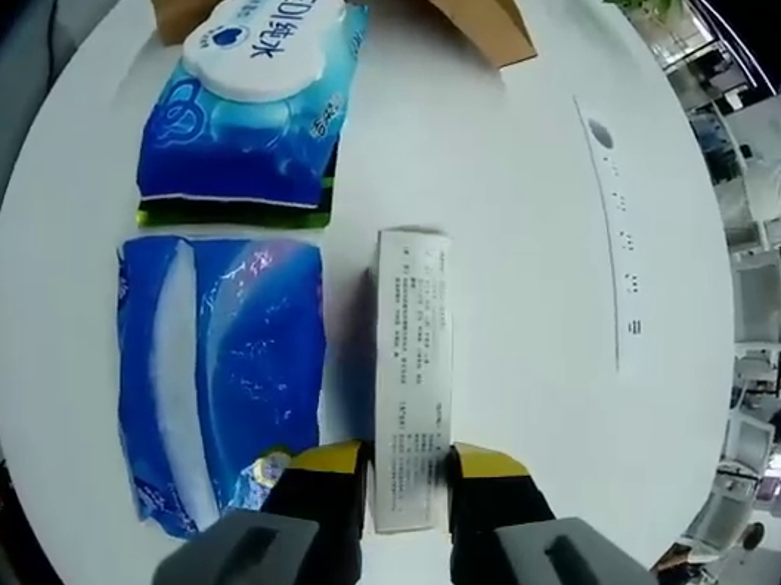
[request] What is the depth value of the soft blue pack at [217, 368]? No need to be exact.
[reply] ~9 cm
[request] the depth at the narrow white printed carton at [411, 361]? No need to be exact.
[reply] ~10 cm
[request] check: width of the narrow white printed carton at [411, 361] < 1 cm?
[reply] No
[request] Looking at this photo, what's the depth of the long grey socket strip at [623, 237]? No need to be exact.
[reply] ~25 cm
